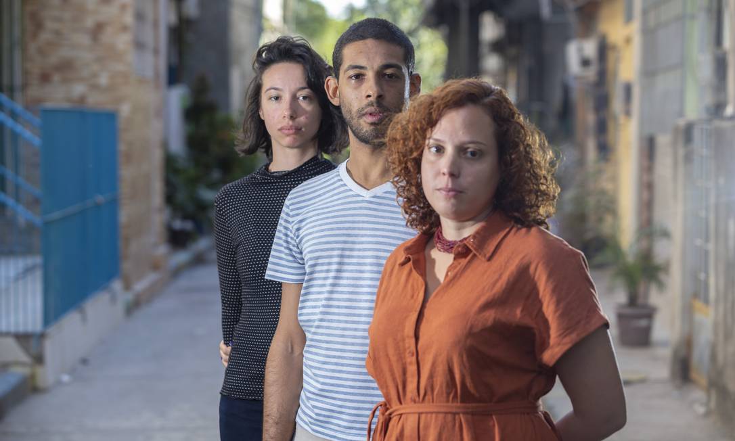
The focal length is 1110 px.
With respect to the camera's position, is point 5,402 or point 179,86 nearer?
point 5,402

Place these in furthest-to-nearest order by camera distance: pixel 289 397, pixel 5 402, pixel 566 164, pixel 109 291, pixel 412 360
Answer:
pixel 566 164
pixel 109 291
pixel 5 402
pixel 289 397
pixel 412 360

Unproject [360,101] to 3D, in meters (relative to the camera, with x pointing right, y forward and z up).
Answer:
(-0.02, 2.95, 0.32)

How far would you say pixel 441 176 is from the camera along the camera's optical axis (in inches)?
88.6

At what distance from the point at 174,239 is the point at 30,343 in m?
8.74

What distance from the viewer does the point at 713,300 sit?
21.2 feet

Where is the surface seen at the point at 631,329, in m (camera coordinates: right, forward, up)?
(2.21, 9.27, -0.91)

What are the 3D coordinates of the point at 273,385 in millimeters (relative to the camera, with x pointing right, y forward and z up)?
(-258, 3039, -453)

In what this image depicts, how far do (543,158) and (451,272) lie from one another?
340mm

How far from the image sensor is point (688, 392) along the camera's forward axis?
7.23 m

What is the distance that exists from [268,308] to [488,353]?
1326mm

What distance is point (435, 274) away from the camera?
2307 mm

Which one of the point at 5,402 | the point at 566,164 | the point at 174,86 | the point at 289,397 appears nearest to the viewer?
the point at 289,397

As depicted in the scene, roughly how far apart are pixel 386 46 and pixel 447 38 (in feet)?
63.1

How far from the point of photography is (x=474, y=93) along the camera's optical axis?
7.47 feet

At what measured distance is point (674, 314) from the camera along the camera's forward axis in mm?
7676

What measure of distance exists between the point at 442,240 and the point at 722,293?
4355 millimetres

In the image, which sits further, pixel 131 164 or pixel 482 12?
pixel 482 12

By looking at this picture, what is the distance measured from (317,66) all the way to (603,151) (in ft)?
42.9

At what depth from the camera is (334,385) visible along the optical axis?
9.18 ft

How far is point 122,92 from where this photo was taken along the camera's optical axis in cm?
1158

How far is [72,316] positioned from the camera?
869cm

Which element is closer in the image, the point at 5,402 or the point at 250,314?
the point at 250,314
